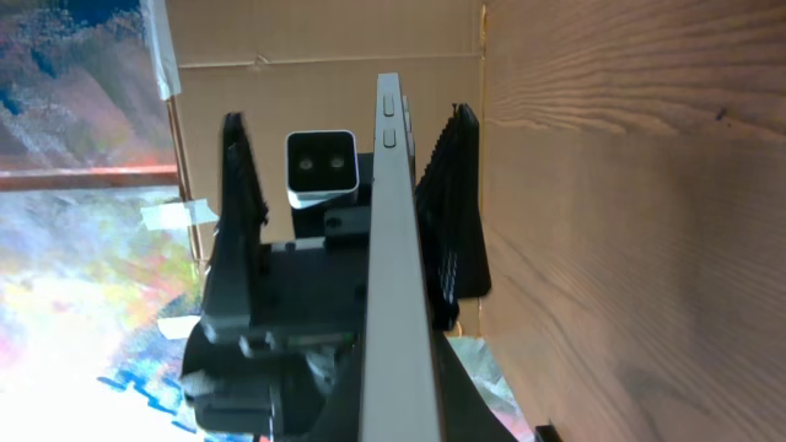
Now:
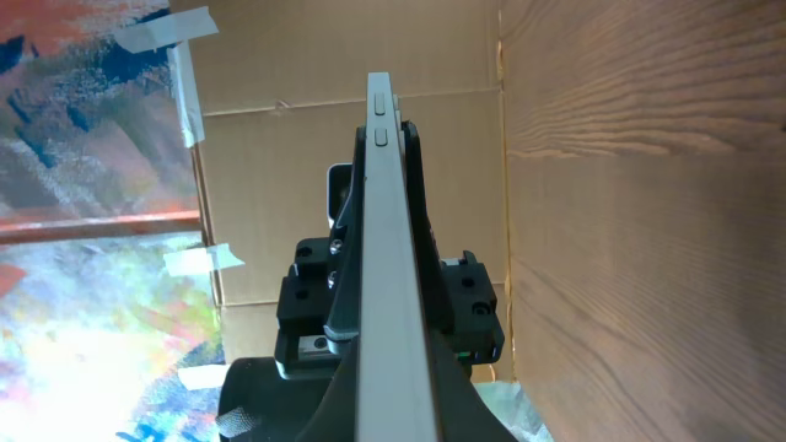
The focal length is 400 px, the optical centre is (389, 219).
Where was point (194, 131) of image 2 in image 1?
[170, 83]
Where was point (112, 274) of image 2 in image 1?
[88, 226]
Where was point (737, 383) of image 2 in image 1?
[659, 339]
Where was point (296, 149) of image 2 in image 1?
[276, 106]
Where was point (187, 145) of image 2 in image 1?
[162, 97]
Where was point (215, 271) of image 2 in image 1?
[193, 226]
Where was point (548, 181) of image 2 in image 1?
[520, 150]
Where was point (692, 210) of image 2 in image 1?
[639, 186]
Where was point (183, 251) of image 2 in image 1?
[160, 205]
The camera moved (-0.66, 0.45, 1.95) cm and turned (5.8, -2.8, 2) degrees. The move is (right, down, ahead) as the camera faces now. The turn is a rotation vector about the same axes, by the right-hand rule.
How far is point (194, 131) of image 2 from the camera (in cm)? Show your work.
In image 1: (170, 83)
Lens distortion: small
Without the rotation = (170, 83) rotated by (-5.8, 2.8, -2) degrees = (197, 136)
Shift in y = 136 - 131 = 5 px, too small to triangulate
Depth: about 76.6 cm
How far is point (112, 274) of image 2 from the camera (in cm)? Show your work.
In image 1: (88, 226)
Lens distortion: small
Without the rotation = (88, 226) rotated by (-5.8, 2.8, -2) degrees = (116, 276)
Shift in x = 116 - 112 = 4 px, too small to triangulate
Depth: about 81.1 cm
